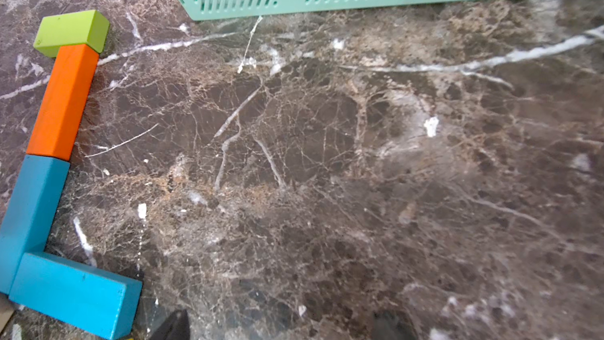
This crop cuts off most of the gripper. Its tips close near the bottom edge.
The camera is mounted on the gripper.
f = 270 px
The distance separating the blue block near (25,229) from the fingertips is 20.3 centimetres.
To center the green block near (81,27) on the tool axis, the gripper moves 16.6 centimetres to the left and 8.7 centimetres up.
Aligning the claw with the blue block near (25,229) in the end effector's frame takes 17.9 centimetres to the left and 3.1 centimetres down.
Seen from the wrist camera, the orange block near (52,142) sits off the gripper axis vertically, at 1.6 centimetres up.
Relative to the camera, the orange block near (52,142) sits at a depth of 20.2 centimetres.
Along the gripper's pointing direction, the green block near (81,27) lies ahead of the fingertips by 18.6 centimetres.
